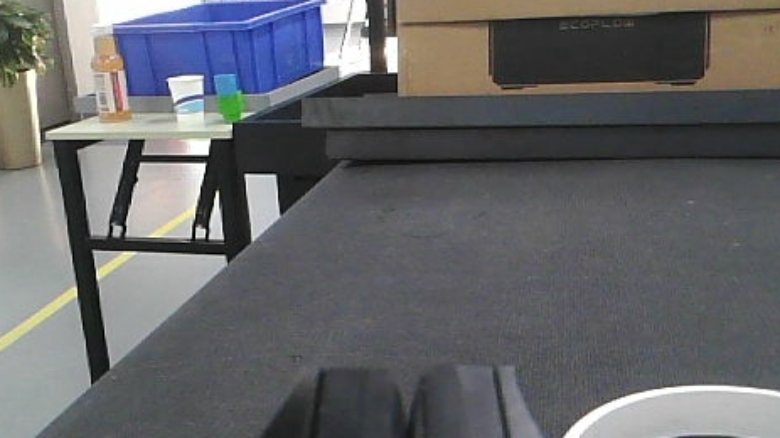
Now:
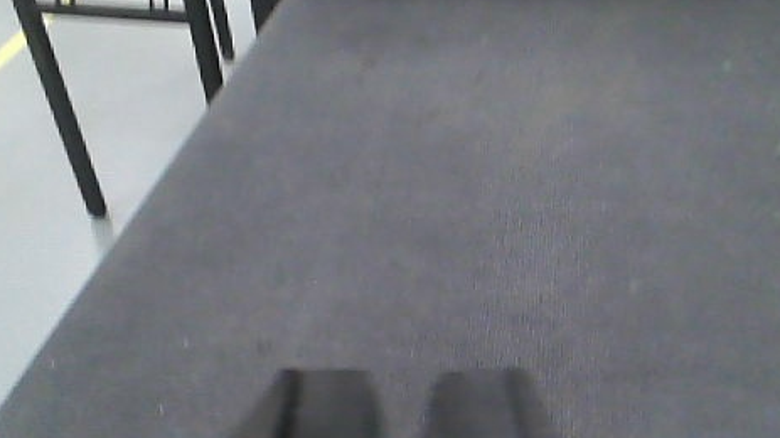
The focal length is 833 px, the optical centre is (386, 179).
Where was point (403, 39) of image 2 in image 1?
[417, 196]
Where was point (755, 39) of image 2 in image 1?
[714, 189]
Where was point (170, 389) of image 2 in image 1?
[216, 383]
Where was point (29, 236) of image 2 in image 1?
out of view
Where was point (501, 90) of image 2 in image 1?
[500, 220]
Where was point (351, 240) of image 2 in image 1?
[371, 301]
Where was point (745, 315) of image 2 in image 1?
[706, 331]
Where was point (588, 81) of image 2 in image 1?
[574, 214]
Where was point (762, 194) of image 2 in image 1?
[720, 268]
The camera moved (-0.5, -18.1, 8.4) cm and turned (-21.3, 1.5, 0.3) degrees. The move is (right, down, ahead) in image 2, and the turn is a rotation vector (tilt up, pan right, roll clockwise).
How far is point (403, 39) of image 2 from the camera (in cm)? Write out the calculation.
Match in image 1: (417, 196)
Lens distortion: small
With the camera's turn undone = (417, 196) rotated by (21.3, -1.5, -0.3) degrees = (395, -126)
Disparity in y = -126 - 39 = -165 px
Pixels from centre = -126 - 179 = -305 px
Depth = (focal length · move down - pixels from centre · move ahead) / disparity = (833 · (-18.1) - (-305) · 8.4) / (-165) = (-15077.3 - (-2562)) / (-165) = -12515.3 / (-165) = 75.9 cm
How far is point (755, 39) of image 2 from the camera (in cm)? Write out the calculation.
Match in image 1: (714, 189)
Lens distortion: small
With the camera's turn undone = (714, 189) rotated by (21.3, -1.5, -0.3) degrees = (709, -135)
Disparity in y = -135 - 39 = -174 px
Pixels from centre = -135 - 179 = -314 px
Depth = (focal length · move down - pixels from centre · move ahead) / disparity = (833 · (-18.1) - (-314) · 8.4) / (-174) = (-15077.3 - (-2637.6)) / (-174) = -12439.7 / (-174) = 71.5 cm
